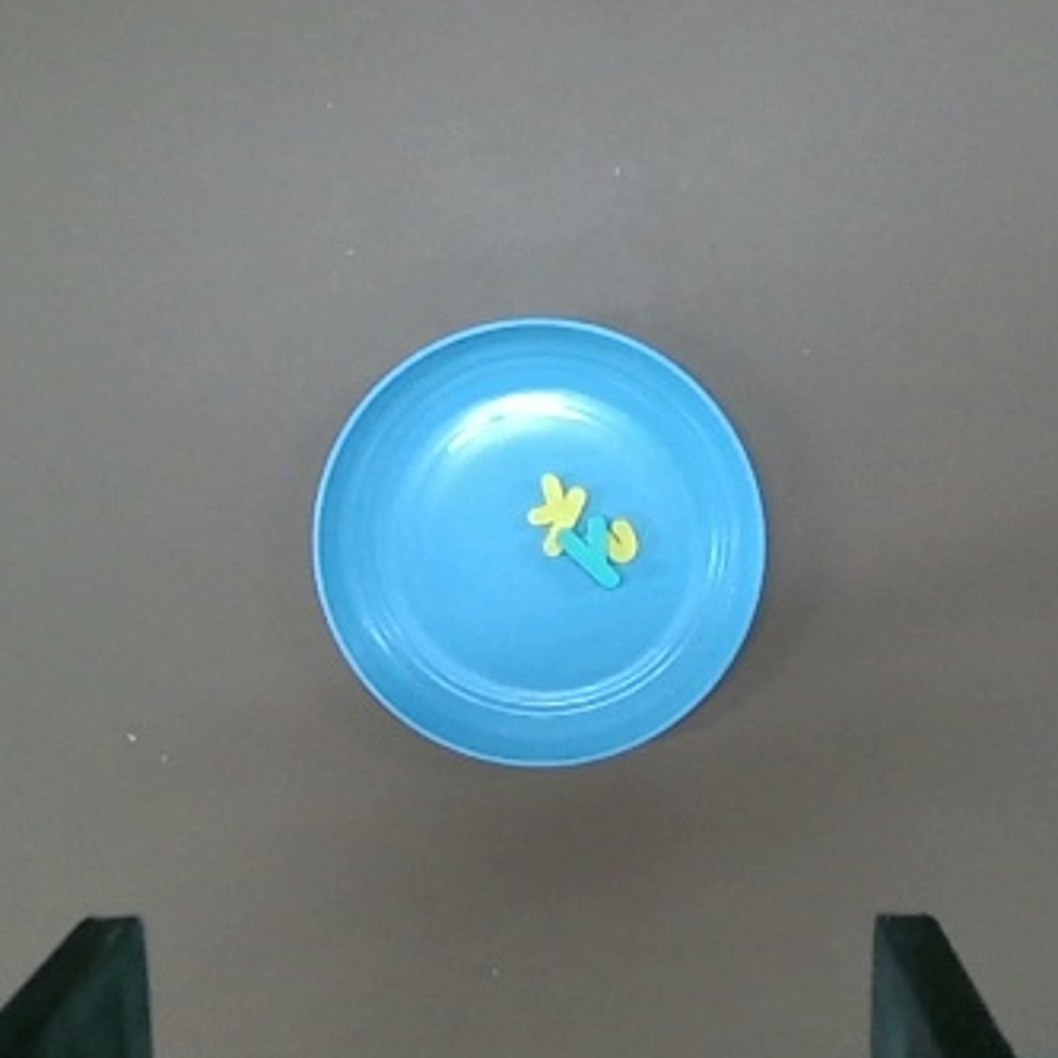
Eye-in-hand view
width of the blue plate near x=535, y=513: 20 cm
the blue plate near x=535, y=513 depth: 55 cm
